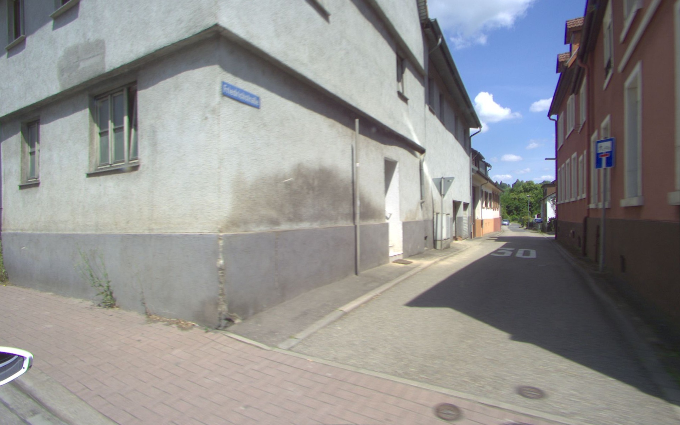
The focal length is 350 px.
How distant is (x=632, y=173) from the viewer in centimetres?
661

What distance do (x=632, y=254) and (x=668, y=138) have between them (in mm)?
2398

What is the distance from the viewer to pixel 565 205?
63.7ft

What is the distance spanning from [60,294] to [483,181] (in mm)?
27281

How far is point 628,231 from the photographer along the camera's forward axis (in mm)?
6419

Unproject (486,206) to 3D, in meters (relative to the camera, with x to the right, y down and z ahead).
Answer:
(12.77, -1.05, 30.42)

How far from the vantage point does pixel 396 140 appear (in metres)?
9.37

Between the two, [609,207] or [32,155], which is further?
[609,207]

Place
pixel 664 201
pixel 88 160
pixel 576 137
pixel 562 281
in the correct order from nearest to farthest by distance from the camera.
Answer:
pixel 664 201, pixel 88 160, pixel 562 281, pixel 576 137

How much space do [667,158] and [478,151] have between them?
1030 inches

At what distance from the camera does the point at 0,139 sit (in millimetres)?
7525

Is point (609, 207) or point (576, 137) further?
point (576, 137)

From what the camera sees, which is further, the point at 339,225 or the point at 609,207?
the point at 609,207

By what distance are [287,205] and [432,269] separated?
15.0 ft

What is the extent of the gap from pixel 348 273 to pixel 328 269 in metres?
0.76

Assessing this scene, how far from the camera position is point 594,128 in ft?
36.8

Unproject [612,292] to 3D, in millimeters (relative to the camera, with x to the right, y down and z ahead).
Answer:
(4552, 1178, 5807)

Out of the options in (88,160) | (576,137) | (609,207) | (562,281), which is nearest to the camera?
(88,160)

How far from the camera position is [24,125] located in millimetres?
7011

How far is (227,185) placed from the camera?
13.5ft

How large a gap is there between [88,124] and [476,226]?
86.9ft

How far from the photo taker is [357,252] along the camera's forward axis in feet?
22.7

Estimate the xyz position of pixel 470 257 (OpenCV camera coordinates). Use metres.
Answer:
(4.14, 1.18, 11.09)
